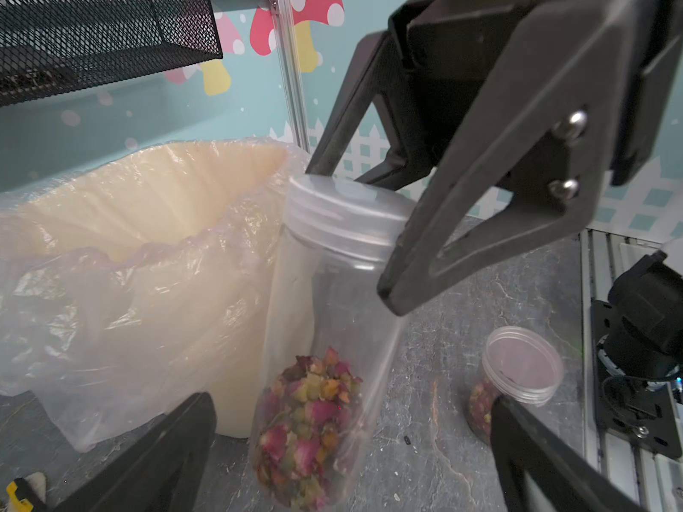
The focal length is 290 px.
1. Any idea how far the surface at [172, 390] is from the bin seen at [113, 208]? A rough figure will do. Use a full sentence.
The distance of the surface at [172, 390] from the bin seen at [113, 208] is about 22 centimeters.
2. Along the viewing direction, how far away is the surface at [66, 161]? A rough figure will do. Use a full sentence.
Judging by eye, the surface at [66, 161] is 46 centimeters from the camera.
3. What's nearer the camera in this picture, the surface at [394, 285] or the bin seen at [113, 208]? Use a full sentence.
Of the surface at [394, 285] and the bin seen at [113, 208], the lower depth value goes to the surface at [394, 285].
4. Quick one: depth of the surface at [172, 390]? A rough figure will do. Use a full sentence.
In camera coordinates, the surface at [172, 390] has a depth of 19 centimeters.
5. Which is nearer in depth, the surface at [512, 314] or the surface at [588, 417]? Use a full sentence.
Of the surface at [512, 314] and the surface at [588, 417], the camera is closer to the surface at [588, 417].
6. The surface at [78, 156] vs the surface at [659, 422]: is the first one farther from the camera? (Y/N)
Y
